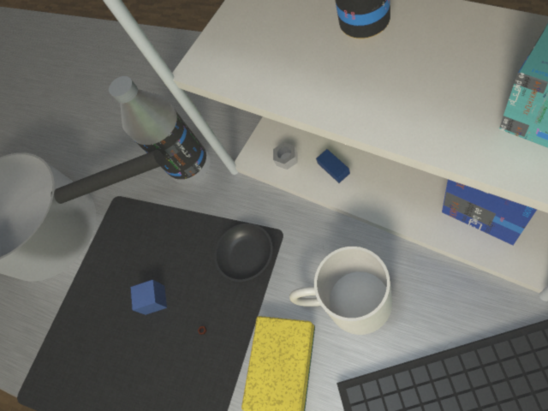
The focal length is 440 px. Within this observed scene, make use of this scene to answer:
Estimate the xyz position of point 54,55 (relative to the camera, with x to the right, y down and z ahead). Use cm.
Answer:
(-43.3, -29.8, 90.6)

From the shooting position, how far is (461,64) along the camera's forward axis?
1.313 ft

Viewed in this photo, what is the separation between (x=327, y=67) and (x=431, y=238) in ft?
0.824

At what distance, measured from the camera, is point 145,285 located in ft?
1.963

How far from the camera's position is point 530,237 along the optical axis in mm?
506

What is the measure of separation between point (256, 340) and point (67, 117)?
55.5cm

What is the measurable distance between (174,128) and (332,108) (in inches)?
10.09

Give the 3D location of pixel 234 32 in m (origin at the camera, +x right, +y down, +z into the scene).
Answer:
(-0.044, -0.193, 0.496)

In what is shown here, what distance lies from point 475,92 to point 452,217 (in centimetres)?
20.1

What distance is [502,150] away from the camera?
35.5cm

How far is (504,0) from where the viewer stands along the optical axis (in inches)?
70.05

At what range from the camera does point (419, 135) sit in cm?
38.1

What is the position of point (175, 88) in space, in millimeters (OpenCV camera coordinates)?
(-109, -130, 499)

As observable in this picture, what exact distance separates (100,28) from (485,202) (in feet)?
2.639

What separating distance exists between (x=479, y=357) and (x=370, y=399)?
0.130 meters

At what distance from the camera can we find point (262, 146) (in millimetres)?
665

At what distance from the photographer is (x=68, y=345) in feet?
2.062

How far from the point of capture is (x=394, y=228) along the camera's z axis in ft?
1.826
